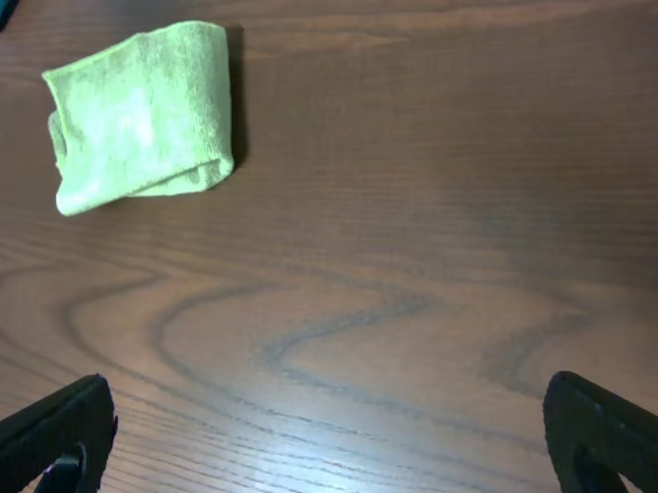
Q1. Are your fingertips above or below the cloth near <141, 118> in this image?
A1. below

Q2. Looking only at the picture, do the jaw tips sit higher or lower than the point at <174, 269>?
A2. lower

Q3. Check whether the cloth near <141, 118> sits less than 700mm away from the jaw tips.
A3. yep

